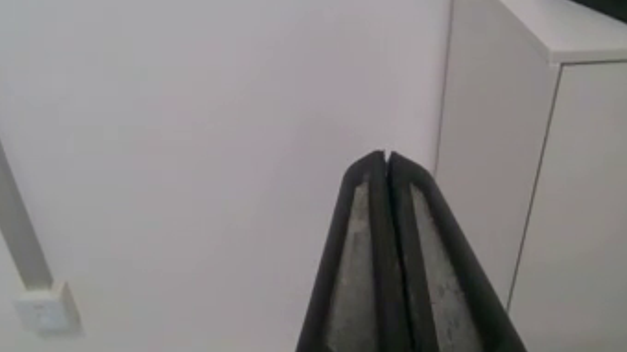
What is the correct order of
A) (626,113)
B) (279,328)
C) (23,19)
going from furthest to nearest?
(279,328) → (23,19) → (626,113)

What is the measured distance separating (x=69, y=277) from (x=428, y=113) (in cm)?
49.3

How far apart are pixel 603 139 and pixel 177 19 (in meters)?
0.406

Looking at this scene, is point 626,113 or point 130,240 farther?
point 130,240

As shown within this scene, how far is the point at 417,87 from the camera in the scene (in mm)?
665

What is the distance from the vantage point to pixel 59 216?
0.728 meters

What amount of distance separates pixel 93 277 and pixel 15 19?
0.336 m

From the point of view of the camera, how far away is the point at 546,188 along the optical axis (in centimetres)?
43.3

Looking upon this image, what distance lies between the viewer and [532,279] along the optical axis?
1.595 feet

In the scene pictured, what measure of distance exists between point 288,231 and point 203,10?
291 mm

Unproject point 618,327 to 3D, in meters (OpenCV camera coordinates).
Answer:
(0.283, 0.140, 0.546)

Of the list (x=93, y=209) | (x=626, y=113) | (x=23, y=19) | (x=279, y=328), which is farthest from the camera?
(x=279, y=328)

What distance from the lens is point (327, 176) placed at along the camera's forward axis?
721 mm

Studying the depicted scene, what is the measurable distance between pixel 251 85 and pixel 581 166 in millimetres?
352

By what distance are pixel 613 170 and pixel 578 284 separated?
0.117m

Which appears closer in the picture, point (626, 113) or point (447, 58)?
point (626, 113)

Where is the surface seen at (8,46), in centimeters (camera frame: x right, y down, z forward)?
(-29.8, -12.6, 61.4)

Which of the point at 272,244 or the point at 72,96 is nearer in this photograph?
the point at 72,96

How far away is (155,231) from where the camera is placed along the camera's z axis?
0.749 metres

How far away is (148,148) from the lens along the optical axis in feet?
2.249

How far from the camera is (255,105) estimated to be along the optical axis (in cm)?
66.6

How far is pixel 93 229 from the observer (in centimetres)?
74.1

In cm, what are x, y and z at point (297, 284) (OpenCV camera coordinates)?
(-2.0, 14.7, 81.5)
